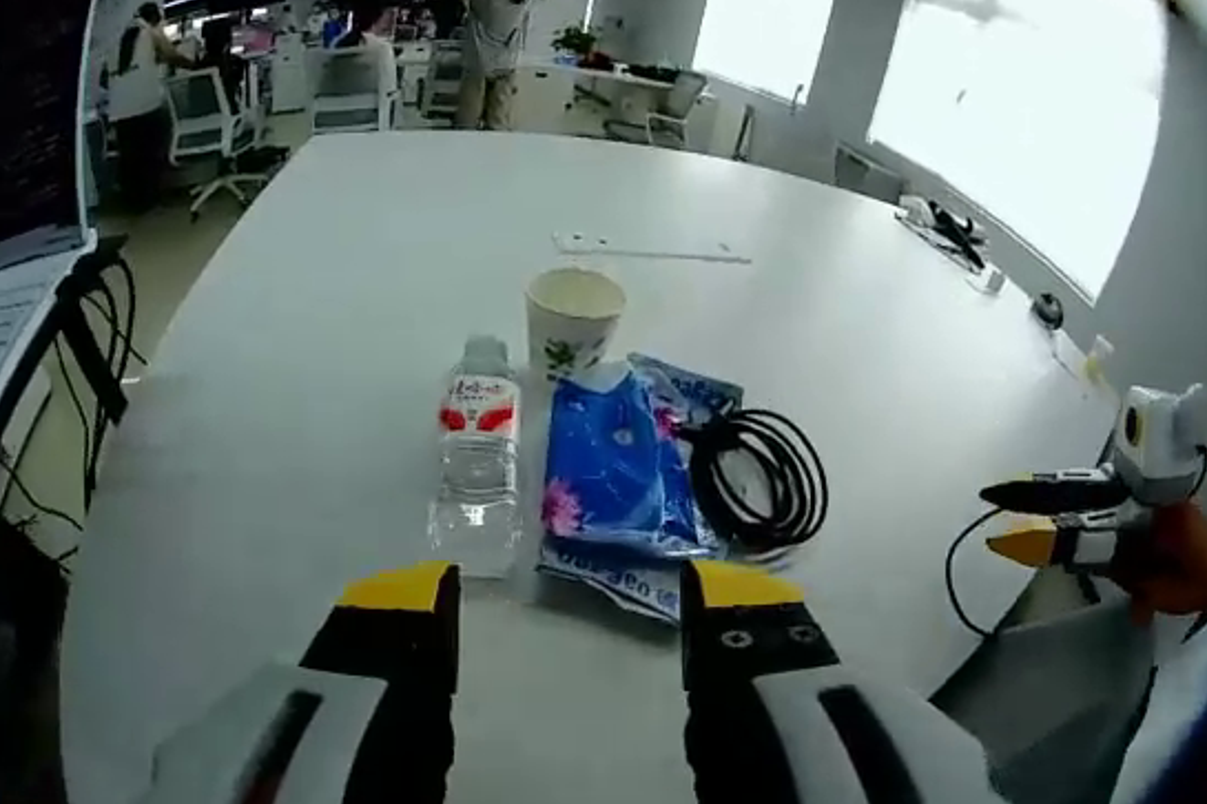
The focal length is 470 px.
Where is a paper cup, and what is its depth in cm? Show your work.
Location: (572, 304)
Edge pixels: (576, 269), (576, 377)
Apparent span = 377 - 269 = 108 px
Real span: about 8.4 cm
Distance = focal length * real span / apparent span = 470 * 8.4 / 108 = 36.6 cm
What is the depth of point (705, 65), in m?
3.827
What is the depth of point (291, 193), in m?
0.607
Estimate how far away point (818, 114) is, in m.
2.653
